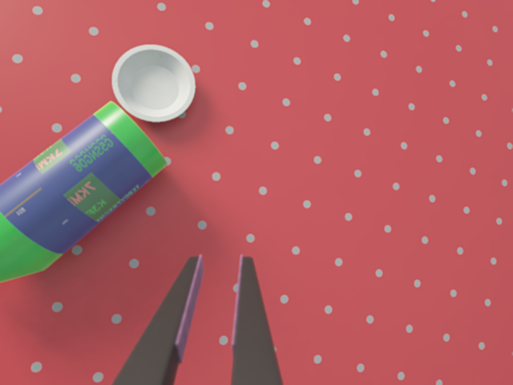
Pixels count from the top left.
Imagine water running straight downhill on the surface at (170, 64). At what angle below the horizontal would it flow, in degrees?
46 degrees
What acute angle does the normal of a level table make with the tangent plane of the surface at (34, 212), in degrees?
82 degrees
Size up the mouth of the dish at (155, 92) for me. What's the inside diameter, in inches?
2.3in
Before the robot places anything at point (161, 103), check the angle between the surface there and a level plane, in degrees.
0 degrees
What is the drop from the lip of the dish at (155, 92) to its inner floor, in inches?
0.4in
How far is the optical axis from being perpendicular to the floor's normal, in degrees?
75 degrees
